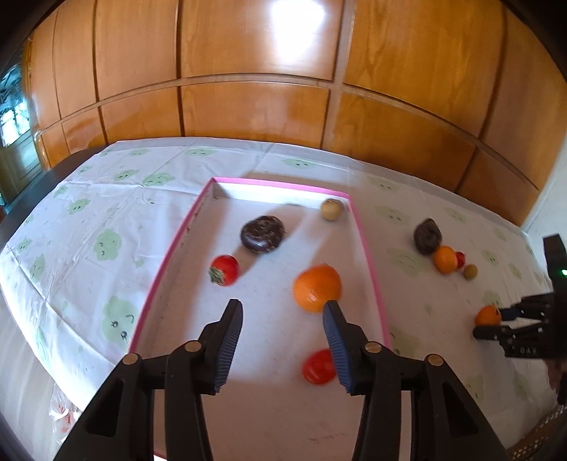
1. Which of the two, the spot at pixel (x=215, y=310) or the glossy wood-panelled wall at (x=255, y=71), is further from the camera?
The glossy wood-panelled wall at (x=255, y=71).
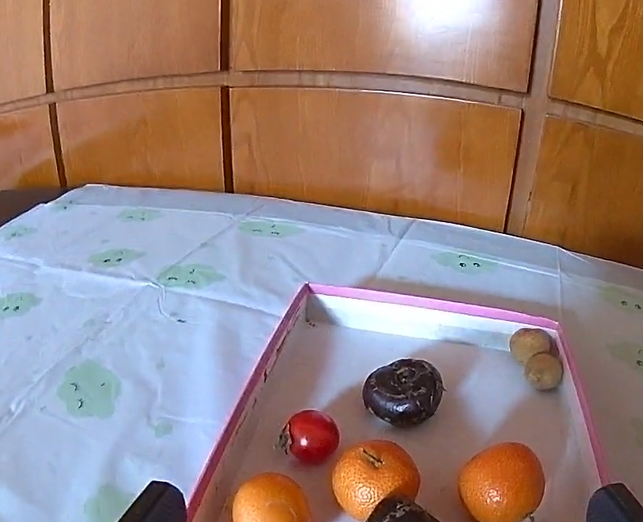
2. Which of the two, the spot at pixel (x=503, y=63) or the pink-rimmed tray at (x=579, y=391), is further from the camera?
The spot at pixel (x=503, y=63).
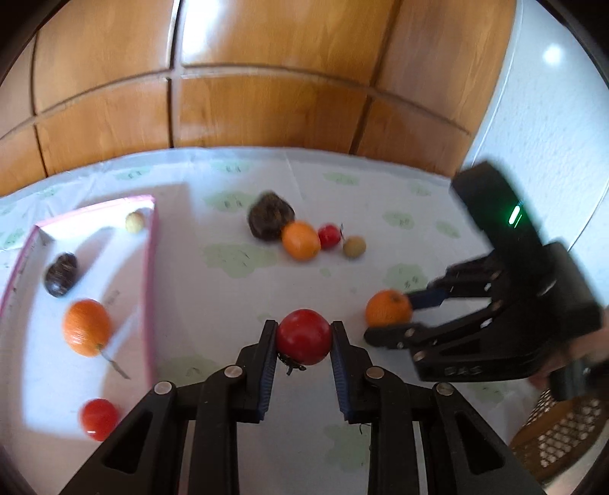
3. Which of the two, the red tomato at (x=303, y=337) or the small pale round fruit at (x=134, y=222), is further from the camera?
The small pale round fruit.
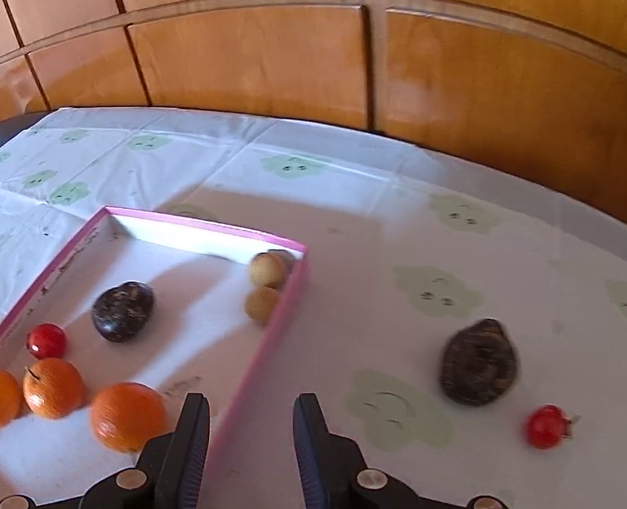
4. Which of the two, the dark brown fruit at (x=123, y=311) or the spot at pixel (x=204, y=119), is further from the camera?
The spot at pixel (x=204, y=119).
